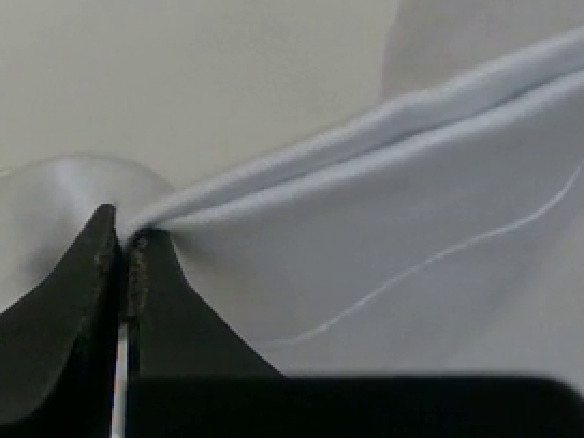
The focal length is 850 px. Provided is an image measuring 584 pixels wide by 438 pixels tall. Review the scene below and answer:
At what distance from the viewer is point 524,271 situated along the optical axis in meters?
0.533

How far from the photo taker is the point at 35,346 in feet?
0.275

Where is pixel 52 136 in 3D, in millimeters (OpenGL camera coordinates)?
(-162, 55, -554)

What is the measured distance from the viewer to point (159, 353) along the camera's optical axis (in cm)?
8.4

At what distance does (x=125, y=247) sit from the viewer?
0.397 ft

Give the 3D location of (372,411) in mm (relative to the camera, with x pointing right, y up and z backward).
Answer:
(3, -7, -35)

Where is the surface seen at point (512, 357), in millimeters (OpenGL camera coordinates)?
(123, -77, -518)

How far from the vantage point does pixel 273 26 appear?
58.1 centimetres

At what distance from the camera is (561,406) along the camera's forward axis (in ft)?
0.119

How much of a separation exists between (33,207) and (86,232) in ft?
1.432

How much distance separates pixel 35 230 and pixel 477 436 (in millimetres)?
527

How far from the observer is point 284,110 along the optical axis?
56.2cm

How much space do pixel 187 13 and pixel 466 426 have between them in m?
0.574

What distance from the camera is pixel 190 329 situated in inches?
3.59

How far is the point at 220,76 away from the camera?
0.569 m

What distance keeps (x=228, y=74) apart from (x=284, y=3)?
67mm
